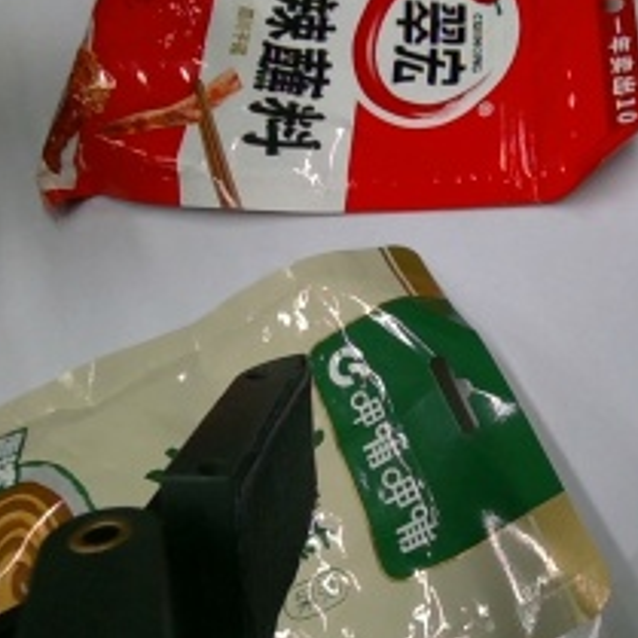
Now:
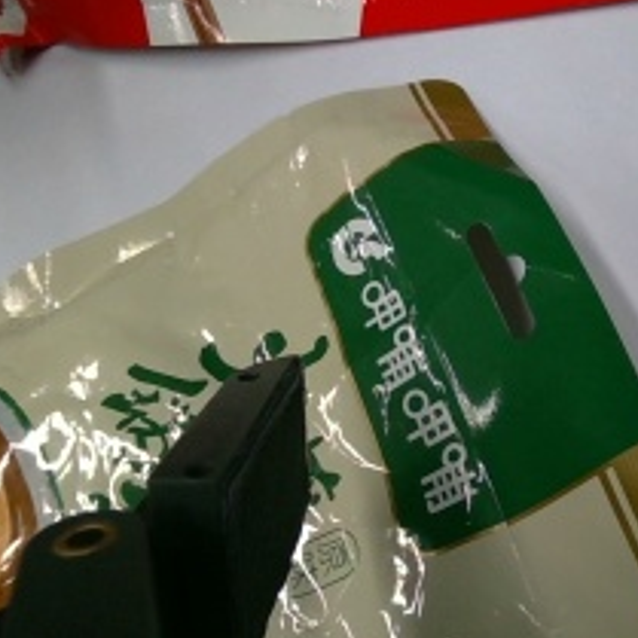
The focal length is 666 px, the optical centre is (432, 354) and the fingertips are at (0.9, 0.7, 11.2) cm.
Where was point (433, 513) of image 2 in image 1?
[405, 553]
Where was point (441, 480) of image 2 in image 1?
[410, 530]
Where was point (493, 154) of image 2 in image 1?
[444, 307]
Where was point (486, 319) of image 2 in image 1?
[444, 420]
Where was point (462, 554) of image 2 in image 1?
[427, 579]
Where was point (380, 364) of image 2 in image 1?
[365, 450]
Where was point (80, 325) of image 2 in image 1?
[124, 416]
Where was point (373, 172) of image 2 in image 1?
[359, 314]
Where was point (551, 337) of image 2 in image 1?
[489, 433]
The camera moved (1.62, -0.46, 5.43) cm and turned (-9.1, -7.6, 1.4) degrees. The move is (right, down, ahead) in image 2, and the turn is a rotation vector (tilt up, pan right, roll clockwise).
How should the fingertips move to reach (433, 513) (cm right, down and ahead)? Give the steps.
In image 1: (405, 553)
Lens distortion: small
With the camera's turn undone = (405, 553) rotated by (9.1, 7.6, -1.4) degrees = (497, 442)
Shift in y = 442 - 513 = -71 px
Pixels from centre = 442 - 354 = 88 px
Depth = (focal length * move down - pixels from centre * move ahead) / shift = (666 * (-0.46) - 88 * 5.43) / (-71) = (-306.36 - 477.84) / (-71) = -784.2 / (-71) = 11.0 cm
Right of the camera = (x - centre x) * depth / focal length = (433 - 432) * 11.0 / 666 = 0.0 cm
Down from the camera = (y - centre y) * depth / focal length = (513 - 354) * 11.0 / 666 = 2.6 cm
From the fingertips = (right, down, depth) - fingertips = (0.0, 2.6, 11.0) - (0.9, 0.7, 11.2) = (-0.9, 1.9, -0.2) cm
Would closing now pinch that exact spot? no
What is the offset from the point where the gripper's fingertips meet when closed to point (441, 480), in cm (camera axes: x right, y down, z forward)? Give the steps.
In image 1: (410, 530)
Lens distortion: small
With the camera's turn undone = (410, 530) rotated by (9.1, 7.6, -1.4) degrees = (501, 420)
Shift in x = 501 - 441 = 60 px
Pixels from centre = 501 - 432 = 69 px
Depth = (focal length * move right - pixels from centre * move ahead) / shift = (666 * 1.62 - 69 * 5.43) / 60 = (1078.92 - 374.67) / 60 = 704.25 / 60 = 11.7 cm
Right of the camera = (x - centre x) * depth / focal length = (441 - 432) * 11.7 / 666 = 0.2 cm
Down from the camera = (y - centre y) * depth / focal length = (480 - 354) * 11.7 / 666 = 2.2 cm
From the fingertips = (right, down, depth) - fingertips = (0.2, 2.2, 11.7) - (0.9, 0.7, 11.2) = (-0.7, 1.5, 0.5) cm
Would closing now pinch that exact spot? maybe
